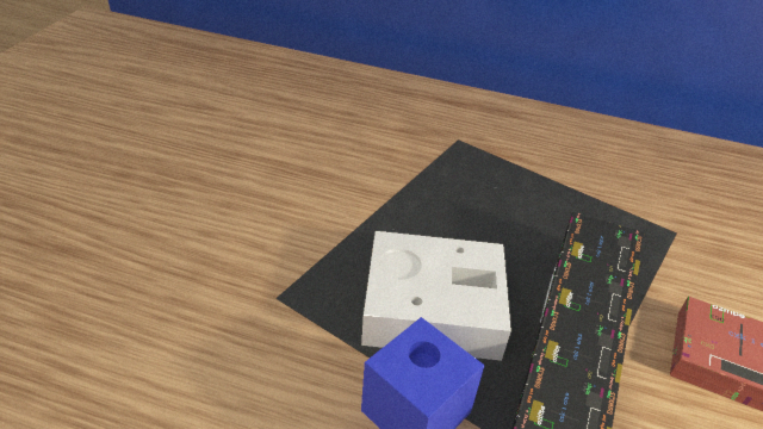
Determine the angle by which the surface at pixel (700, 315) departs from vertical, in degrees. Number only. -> 90
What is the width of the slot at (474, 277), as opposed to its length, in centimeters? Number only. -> 2
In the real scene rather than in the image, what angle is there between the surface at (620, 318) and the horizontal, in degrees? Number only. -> 9
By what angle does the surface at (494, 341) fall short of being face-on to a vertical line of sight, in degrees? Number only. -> 90
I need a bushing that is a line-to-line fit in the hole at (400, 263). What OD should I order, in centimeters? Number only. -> 4
